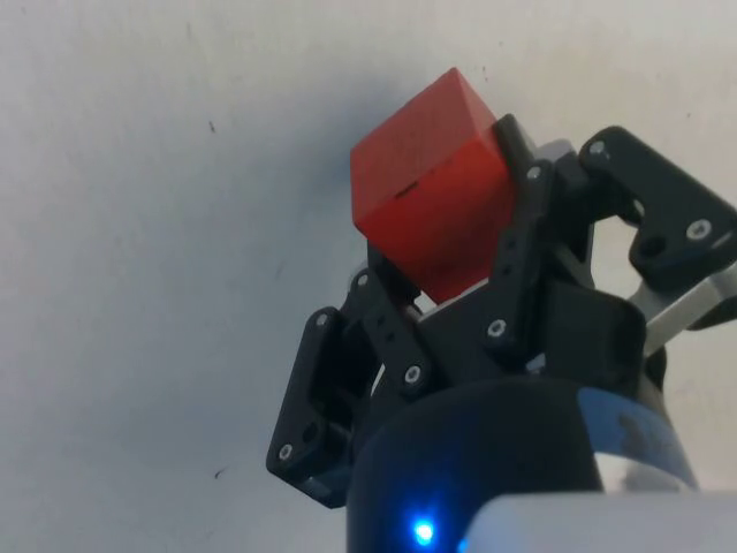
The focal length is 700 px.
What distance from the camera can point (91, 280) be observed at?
1.229 ft

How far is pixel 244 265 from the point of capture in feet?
1.223

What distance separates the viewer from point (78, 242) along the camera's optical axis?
14.18 inches

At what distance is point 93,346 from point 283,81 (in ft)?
0.637

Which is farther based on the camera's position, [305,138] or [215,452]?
[215,452]

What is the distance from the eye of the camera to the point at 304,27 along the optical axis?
0.986 ft

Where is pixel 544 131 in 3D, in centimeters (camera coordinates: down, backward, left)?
(-7.5, -33.4, -8.2)

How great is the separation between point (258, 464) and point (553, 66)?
30.9cm

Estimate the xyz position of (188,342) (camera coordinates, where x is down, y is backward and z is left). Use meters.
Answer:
(0.031, -0.404, 0.105)

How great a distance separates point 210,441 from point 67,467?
0.097 metres

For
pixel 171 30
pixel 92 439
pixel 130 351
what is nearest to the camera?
pixel 171 30

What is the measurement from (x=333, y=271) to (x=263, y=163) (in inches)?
2.85

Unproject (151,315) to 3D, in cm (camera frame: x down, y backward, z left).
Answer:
(1.5, -39.0, 12.2)

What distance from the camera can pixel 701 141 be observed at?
0.342 meters

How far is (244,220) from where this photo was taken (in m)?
0.356

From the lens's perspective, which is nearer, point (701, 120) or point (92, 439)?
point (701, 120)

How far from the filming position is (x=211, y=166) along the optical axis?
0.337m

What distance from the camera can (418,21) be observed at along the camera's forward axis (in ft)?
0.987

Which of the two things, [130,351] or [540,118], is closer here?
[540,118]

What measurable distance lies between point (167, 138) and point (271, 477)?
9.84 inches

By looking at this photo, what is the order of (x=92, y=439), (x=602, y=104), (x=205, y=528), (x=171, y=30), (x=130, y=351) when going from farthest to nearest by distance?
(x=205, y=528) > (x=92, y=439) > (x=130, y=351) > (x=602, y=104) > (x=171, y=30)

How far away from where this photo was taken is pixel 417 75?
0.315 m

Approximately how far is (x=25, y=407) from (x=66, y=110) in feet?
0.660
